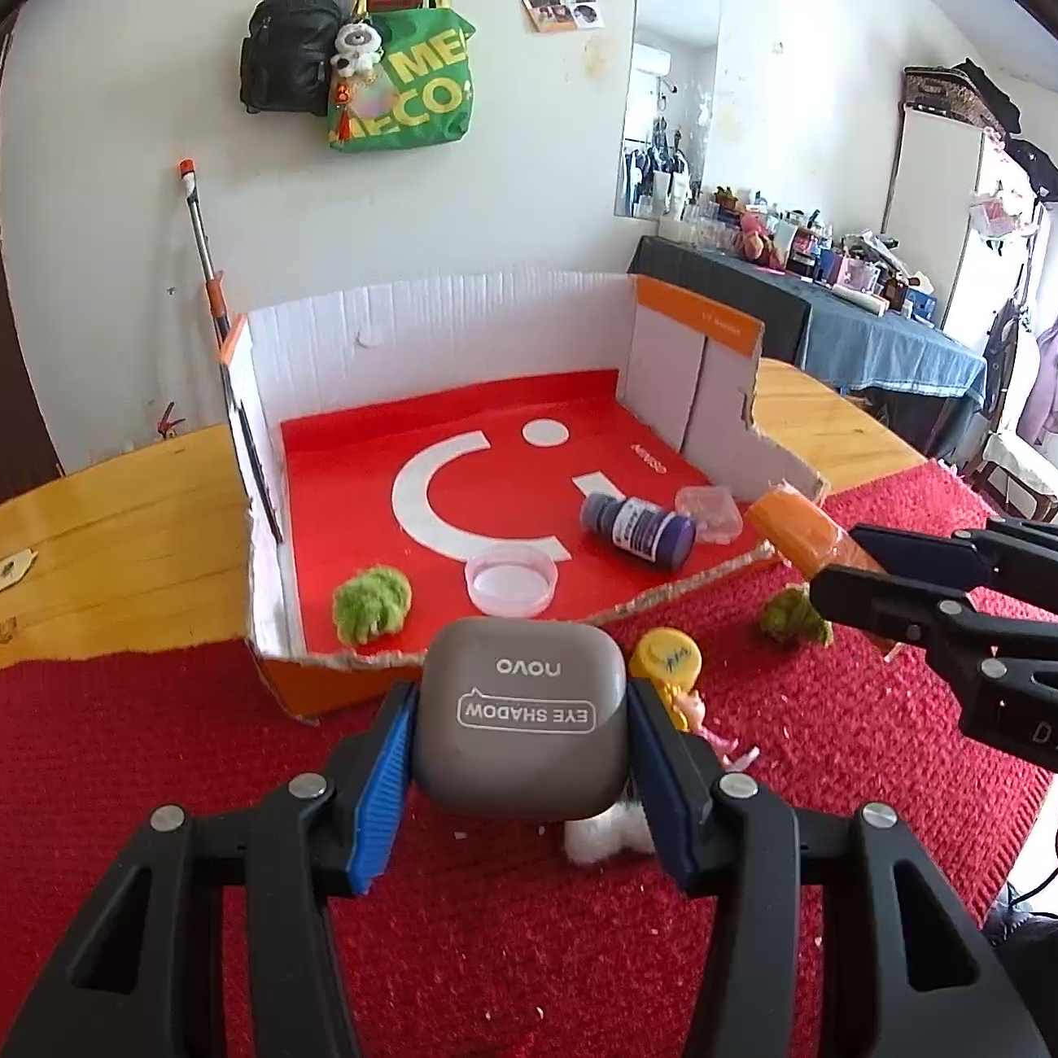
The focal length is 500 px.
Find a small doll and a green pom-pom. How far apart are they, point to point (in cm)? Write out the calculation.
Small doll: pixel (692, 717), depth ≈ 17.7 cm
Green pom-pom: pixel (371, 607), depth ≈ 19.3 cm
Gap in the image plane ≈ 13.4 cm
Depth gap = 19.3 - 17.7 = 1.6 cm
Distance = √(gap in the image plane² + depth gap²) = √(13.4² + 1.6²) = 13.5 cm
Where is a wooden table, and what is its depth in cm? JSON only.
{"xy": [115, 520], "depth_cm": 27.3}
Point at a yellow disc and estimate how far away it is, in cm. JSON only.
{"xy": [666, 664], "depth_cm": 19.9}
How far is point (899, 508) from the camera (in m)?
0.318
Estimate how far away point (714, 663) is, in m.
0.215
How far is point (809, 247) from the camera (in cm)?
102.0
